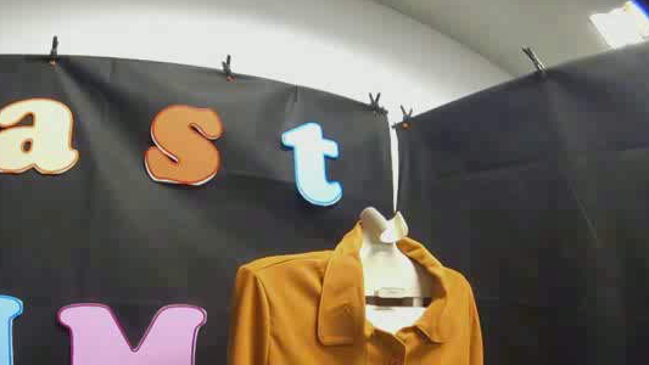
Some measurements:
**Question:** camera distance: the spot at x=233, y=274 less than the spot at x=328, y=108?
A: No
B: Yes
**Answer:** B

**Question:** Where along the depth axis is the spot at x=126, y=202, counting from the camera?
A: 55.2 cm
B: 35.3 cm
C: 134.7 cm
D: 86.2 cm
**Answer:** D

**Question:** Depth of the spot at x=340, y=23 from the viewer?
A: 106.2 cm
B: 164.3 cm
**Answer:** B

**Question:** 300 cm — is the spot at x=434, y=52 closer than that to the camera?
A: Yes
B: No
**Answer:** A

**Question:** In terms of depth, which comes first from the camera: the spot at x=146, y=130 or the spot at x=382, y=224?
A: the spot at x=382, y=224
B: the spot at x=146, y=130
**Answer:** A

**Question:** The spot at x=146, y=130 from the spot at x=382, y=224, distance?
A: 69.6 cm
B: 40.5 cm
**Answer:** A

